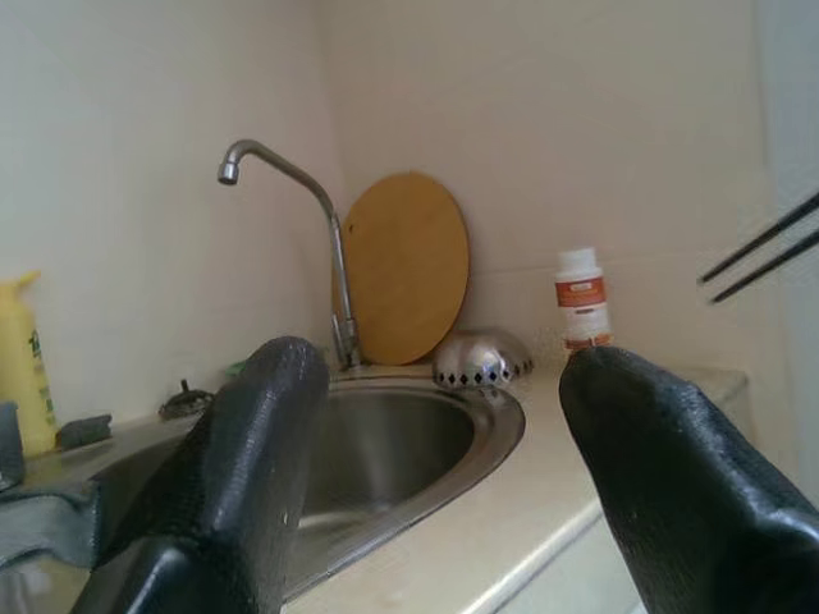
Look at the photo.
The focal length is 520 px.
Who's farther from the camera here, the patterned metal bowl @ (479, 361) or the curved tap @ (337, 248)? The curved tap.
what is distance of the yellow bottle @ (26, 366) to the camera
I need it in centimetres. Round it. 57 centimetres.
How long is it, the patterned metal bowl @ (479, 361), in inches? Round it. 5 inches.
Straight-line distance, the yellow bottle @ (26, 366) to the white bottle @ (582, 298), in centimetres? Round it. 60 centimetres.
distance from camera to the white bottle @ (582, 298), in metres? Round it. 0.53 metres.
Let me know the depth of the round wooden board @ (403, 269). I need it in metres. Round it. 0.80 metres.
